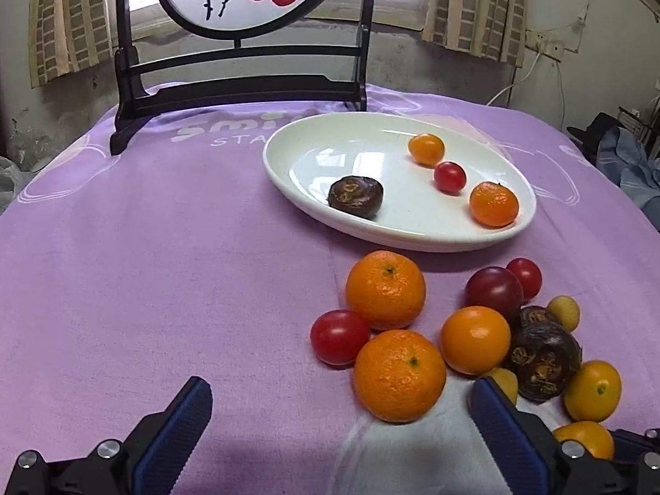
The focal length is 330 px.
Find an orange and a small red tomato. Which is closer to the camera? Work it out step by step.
Orange: pixel (400, 371), depth: about 13.8 cm
Small red tomato: pixel (340, 333), depth: about 16.0 cm
Depths: 13.8 < 16.0
Closer: orange
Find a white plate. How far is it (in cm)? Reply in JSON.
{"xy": [313, 151], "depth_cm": 32.0}
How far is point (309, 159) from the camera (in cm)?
31.0
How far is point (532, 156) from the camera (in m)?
0.389
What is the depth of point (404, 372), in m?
0.137
